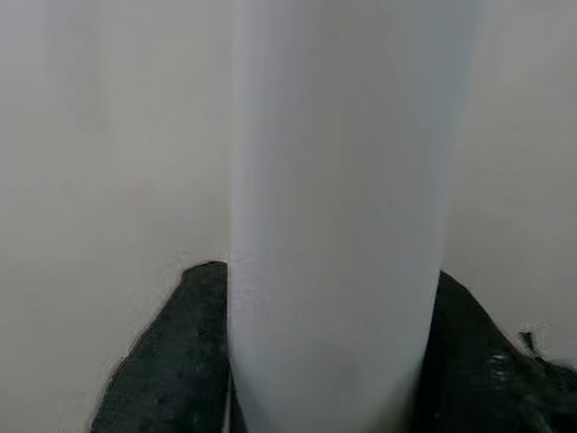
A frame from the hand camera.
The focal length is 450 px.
The camera sees the surface at column 251, row 364 at a depth of 0.065 meters.
The surface at column 100, row 104 is at a depth of 0.326 meters.
The distance from the camera to the surface at column 52, row 60 is 0.315 meters.
The surface at column 100, row 104 and the surface at column 57, row 24 sit about 0.058 meters from each other.
The surface at column 376, row 324 sits 0.061 meters from the camera.
Taking depth into account, the surface at column 315, row 350 and the surface at column 376, row 324 are 0.009 meters apart.
In this photo, of the surface at column 497, row 351 and the surface at column 57, row 24, the more distant one is the surface at column 57, row 24.
The surface at column 52, row 60 lies at a distance from the surface at column 497, row 351 of about 0.345 meters.
